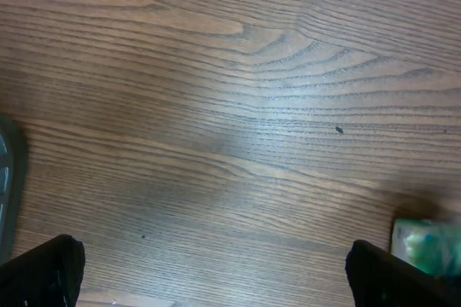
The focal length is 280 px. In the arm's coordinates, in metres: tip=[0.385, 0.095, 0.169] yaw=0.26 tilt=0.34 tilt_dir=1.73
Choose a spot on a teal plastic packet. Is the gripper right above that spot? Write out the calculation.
Teal plastic packet: pixel (437, 244)
Spot straight below the gripper: (206, 167)
Gap right in the picture ~ 0.216 m
Gap up in the picture ~ -0.067 m
Picture right, in the arm's axes = (cos(yaw), sin(yaw)) = (cos(0.26), sin(0.26)) = (0.966, 0.257)
Picture up, in the arm's axes = (-sin(yaw), cos(yaw)) = (-0.257, 0.966)
Move = gap right * picture right + gap up * picture up = 0.216 * (0.966, 0.257) + (-0.067) * (-0.257, 0.966) = (0.226, -0.009) m
Target = tip + move = (0.385, 0.095) + (0.226, -0.009) = (0.611, 0.086) m
Distance to move = sqrt(0.226**2 + (-0.009)**2) = 0.226 m
Lined up (within 0.02 m)? 0.226 >= 0.02, so no
